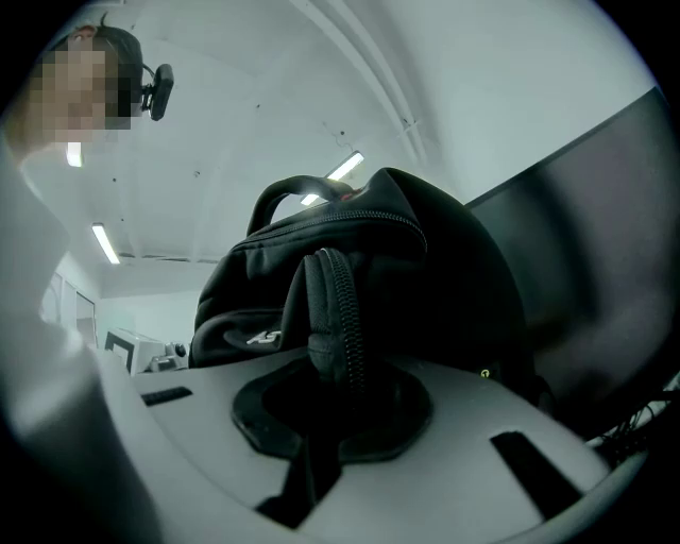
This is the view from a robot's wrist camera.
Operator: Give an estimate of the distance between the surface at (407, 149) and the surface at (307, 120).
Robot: ~1.35 m
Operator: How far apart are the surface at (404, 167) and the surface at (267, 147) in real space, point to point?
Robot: ~2.24 m
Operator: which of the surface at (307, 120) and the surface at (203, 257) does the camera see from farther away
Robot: The surface at (203, 257)
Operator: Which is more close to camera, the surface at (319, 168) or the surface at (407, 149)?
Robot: The surface at (407, 149)
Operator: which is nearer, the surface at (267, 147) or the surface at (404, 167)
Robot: The surface at (267, 147)
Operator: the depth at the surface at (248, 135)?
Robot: ~1.44 m
